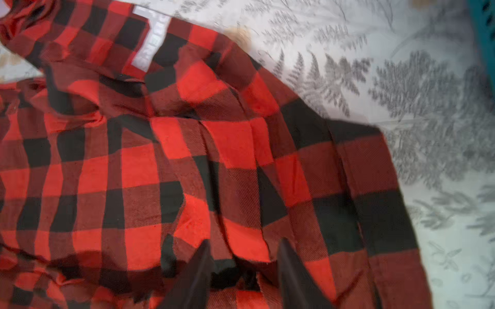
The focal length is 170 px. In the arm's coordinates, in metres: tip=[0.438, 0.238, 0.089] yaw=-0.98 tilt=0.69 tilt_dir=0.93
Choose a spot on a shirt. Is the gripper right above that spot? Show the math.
Shirt: pixel (181, 151)
Where the gripper would land: (255, 232)
Error right in the picture: about -0.054 m
Error up in the picture: about 0.057 m
Picture right, in the arm's axes = (cos(yaw), sin(yaw)) = (cos(-0.98), sin(-0.98)) = (0.557, -0.830)
Picture up, in the arm's axes = (-sin(yaw), cos(yaw)) = (0.830, 0.557)
Move = error right * picture right + error up * picture up = -0.054 * (0.557, -0.830) + 0.057 * (0.830, 0.557) = (0.017, 0.077) m
Target = tip + move = (0.438, 0.238) + (0.017, 0.077) = (0.455, 0.315) m
Distance to move = sqrt(0.017^2 + 0.077^2) = 0.079 m
Lined up (within 0.02 m)? 0.079 >= 0.02, so no
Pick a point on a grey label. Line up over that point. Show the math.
Grey label: pixel (158, 20)
Where the gripper would land: (255, 232)
Error right in the picture: about -0.129 m
Error up in the picture: about 0.229 m
Picture right, in the arm's axes = (cos(yaw), sin(yaw)) = (cos(-0.98), sin(-0.98)) = (0.557, -0.830)
Picture up, in the arm's axes = (-sin(yaw), cos(yaw)) = (0.830, 0.557)
Move = error right * picture right + error up * picture up = -0.129 * (0.557, -0.830) + 0.229 * (0.830, 0.557) = (0.118, 0.235) m
Target = tip + move = (0.438, 0.238) + (0.118, 0.235) = (0.556, 0.473) m
Distance to move = sqrt(0.118^2 + 0.235^2) = 0.263 m
Lined up already (within 0.02 m)? 0.263 >= 0.02, so no
